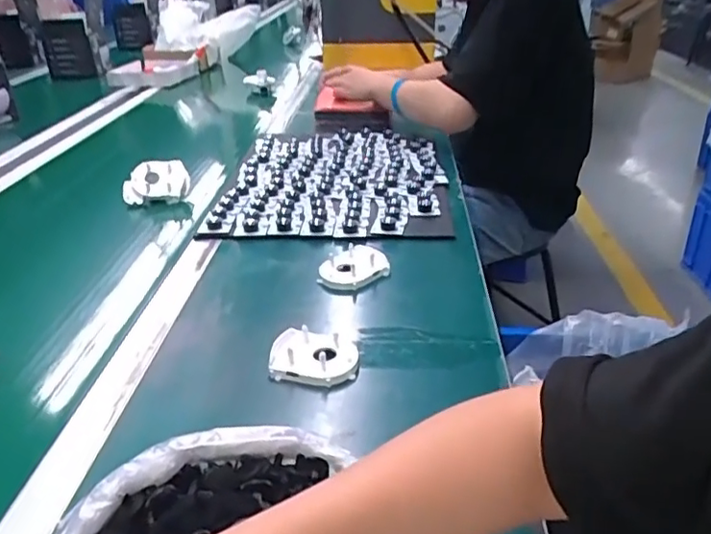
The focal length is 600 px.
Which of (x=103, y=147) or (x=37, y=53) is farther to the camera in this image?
(x=37, y=53)

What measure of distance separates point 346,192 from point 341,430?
0.482 m

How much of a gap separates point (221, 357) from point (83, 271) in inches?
43.67

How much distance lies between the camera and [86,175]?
1482 millimetres

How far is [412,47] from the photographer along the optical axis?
146.1 cm

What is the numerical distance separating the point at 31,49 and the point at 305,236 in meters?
1.469

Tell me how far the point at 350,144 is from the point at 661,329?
1.970 feet

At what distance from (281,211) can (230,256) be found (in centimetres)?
11.9

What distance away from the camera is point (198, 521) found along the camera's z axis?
15.19 inches

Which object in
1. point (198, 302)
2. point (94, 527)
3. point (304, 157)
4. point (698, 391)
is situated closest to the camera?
point (698, 391)

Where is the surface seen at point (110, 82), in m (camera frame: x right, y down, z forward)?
(-0.655, -0.496, 1.599)

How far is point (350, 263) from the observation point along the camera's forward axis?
28.40 inches

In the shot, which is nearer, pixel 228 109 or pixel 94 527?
pixel 94 527

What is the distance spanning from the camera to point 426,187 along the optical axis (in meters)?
0.927

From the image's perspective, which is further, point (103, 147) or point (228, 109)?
point (228, 109)

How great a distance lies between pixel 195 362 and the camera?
23.42 inches

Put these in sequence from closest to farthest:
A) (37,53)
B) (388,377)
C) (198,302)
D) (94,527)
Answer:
(94,527)
(388,377)
(198,302)
(37,53)

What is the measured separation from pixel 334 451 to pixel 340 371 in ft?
0.440

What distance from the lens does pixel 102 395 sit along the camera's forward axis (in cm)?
56.1

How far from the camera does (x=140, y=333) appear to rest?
0.629 meters

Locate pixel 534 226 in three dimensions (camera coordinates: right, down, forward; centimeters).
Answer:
(36.8, -8.4, 122.5)

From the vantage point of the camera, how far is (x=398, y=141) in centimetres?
110.7

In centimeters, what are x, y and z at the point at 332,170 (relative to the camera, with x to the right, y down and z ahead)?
(-3.7, -15.9, 98.1)
